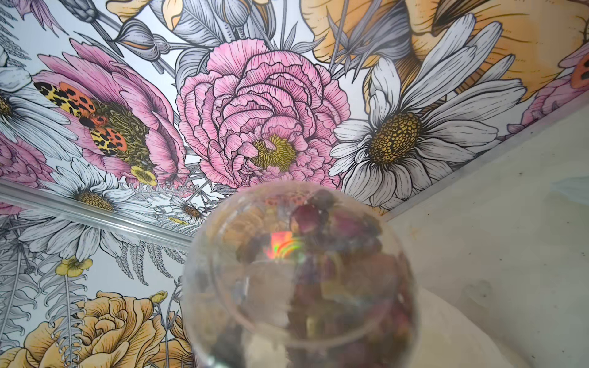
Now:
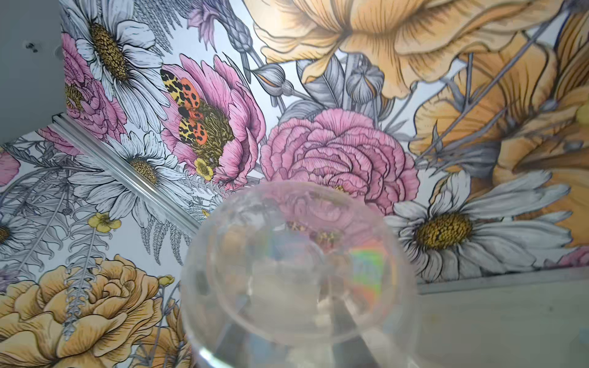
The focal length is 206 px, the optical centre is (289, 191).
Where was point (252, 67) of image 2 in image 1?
[113, 35]
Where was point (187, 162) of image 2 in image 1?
[125, 175]
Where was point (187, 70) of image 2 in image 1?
[58, 72]
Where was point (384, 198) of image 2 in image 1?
[321, 128]
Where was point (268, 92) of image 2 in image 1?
[147, 58]
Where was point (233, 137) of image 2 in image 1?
[147, 128]
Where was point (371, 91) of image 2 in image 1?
[242, 3]
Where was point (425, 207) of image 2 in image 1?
[365, 120]
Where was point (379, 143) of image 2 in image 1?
[284, 65]
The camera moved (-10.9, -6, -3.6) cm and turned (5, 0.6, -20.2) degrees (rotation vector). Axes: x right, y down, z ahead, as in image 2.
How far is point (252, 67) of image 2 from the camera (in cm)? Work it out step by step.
Same point in image 1: (113, 35)
Lens distortion: small, but non-square pixels can throw off triangulation
Depth by eye ≈ 34.8 cm
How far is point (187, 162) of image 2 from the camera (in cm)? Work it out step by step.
Same point in image 1: (125, 175)
Lens distortion: small
Without the rotation = (125, 175) rotated by (-5, -0.6, 20.2) degrees = (136, 137)
Shift in x = 136 - 187 = -51 px
Pixels from centre = 136 - 289 = -153 px
Depth = (focal length * move right - pixels from centre * move ahead) / shift = (206 * (-10.9) - (-153) * (-3.6)) / (-51) = (-2245.4 - 550.8) / (-51) = -2796.2 / (-51) = 54.8 cm
